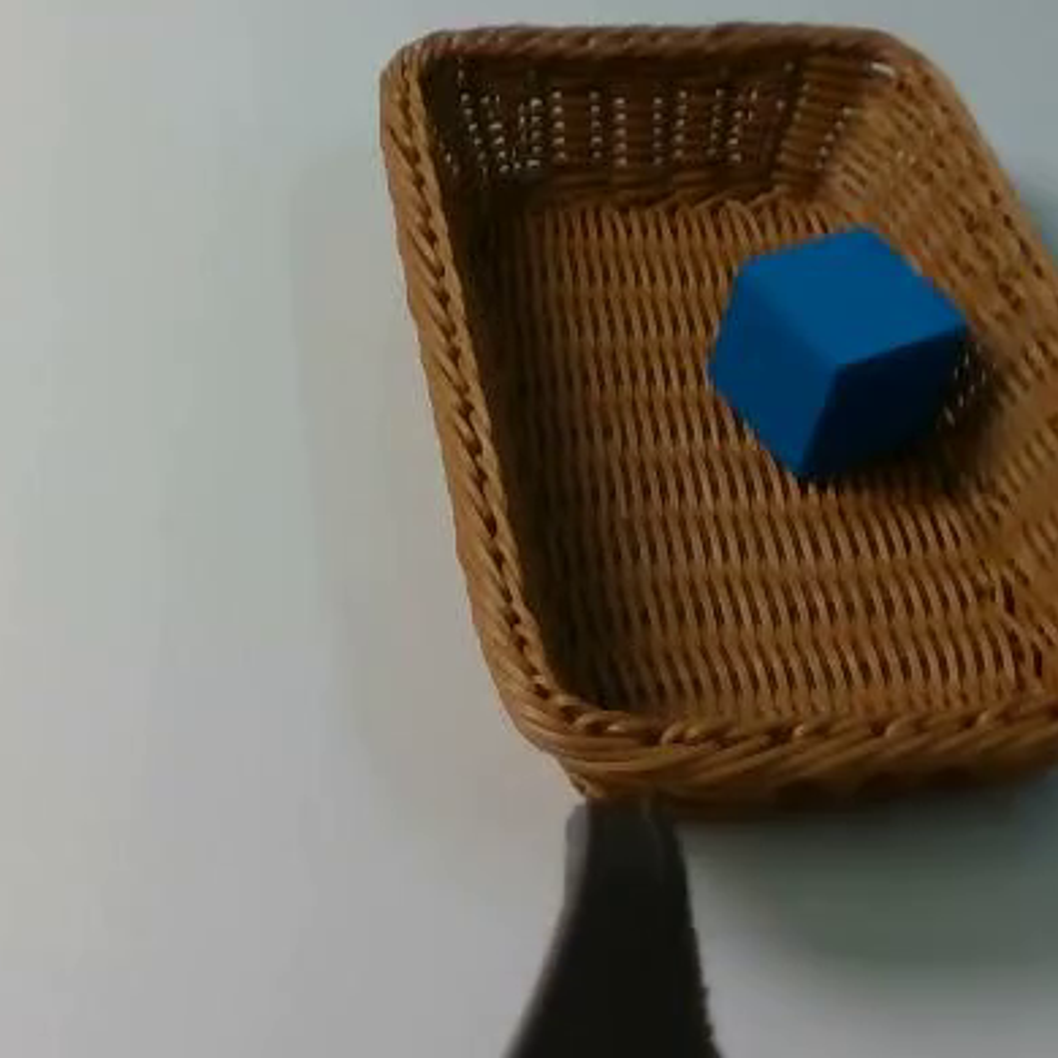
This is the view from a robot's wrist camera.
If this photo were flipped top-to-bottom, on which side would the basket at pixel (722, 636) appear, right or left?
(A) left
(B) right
(B)

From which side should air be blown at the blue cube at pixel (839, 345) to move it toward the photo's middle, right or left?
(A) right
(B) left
(A)

